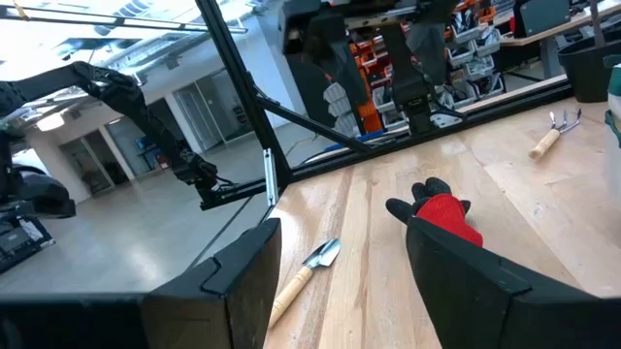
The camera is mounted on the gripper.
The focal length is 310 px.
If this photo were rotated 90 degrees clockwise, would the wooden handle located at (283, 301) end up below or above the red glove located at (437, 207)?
above
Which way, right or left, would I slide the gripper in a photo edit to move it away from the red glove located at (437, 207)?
left
